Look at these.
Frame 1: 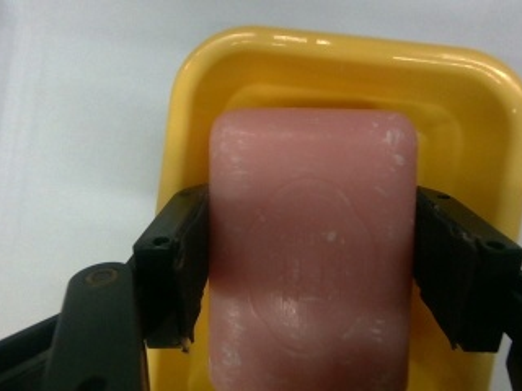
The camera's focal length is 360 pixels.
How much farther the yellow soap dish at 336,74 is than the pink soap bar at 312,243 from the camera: 21 millimetres.
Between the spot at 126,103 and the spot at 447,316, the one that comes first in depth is the spot at 447,316.
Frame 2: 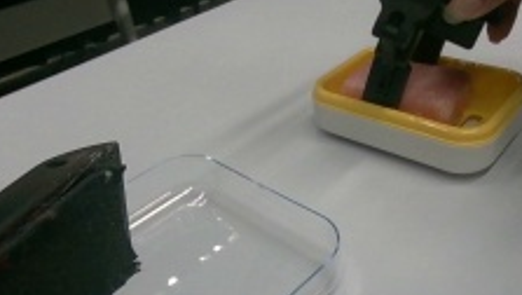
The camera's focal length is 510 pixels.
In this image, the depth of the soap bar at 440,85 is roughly 315 millimetres.
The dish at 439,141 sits 286 millimetres from the camera.
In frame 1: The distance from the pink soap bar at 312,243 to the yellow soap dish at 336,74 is 49 millimetres.
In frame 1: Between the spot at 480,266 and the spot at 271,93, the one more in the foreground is the spot at 480,266.
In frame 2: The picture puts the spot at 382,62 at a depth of 290 millimetres.
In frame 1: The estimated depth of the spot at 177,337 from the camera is 71 millimetres.
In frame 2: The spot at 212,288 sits 258 millimetres from the camera.
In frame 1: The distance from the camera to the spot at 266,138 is 75 millimetres.
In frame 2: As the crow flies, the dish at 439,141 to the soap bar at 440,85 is 48 millimetres.
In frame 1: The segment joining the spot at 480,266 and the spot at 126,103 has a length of 124 millimetres.
